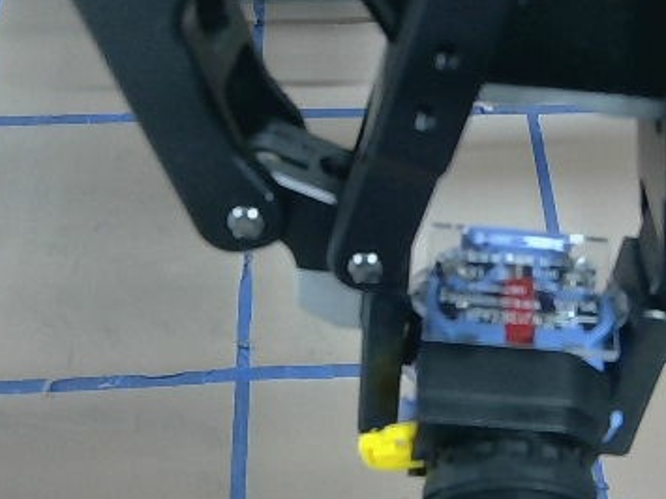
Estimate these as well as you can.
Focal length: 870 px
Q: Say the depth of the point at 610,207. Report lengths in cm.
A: Around 69.2 centimeters.
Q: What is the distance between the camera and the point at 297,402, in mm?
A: Around 615 millimeters.
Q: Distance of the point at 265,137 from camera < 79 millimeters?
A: No.
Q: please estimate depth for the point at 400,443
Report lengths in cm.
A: Around 16.0 centimeters.
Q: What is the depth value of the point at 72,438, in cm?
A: Around 60.9 centimeters.
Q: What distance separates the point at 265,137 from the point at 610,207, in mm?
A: Around 601 millimeters.
